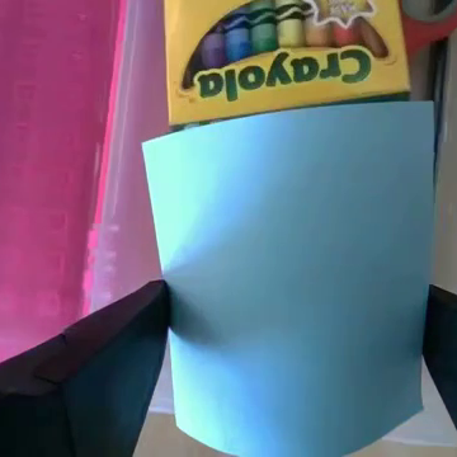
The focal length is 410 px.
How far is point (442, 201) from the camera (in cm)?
16.3
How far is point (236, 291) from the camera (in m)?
0.085
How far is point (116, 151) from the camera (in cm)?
16.6
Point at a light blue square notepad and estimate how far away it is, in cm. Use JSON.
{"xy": [292, 273], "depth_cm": 8.1}
